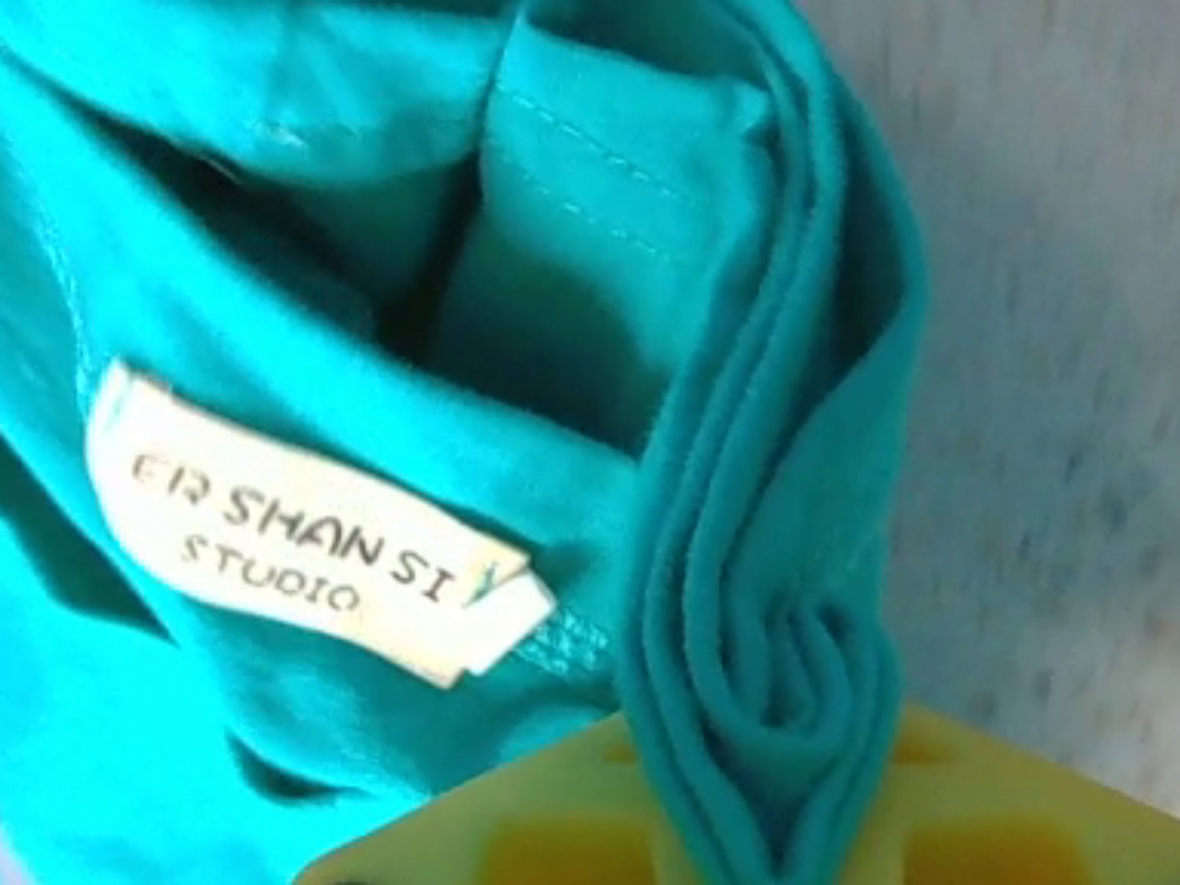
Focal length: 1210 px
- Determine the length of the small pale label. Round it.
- 0.04 metres
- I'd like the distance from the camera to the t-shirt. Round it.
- 0.11 metres
